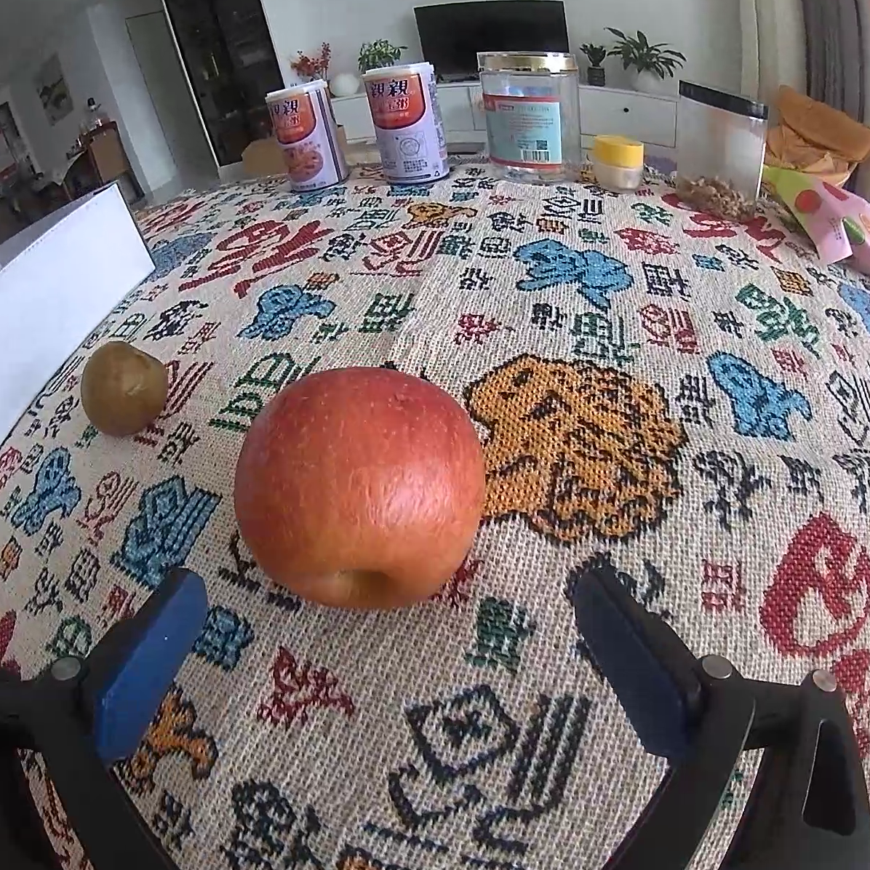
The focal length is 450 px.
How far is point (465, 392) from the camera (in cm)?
18.5
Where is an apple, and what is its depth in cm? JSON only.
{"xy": [358, 470], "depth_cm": 9.4}
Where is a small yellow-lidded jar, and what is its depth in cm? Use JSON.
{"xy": [617, 158], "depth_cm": 28.8}
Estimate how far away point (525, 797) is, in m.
0.09
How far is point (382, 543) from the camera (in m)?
0.10
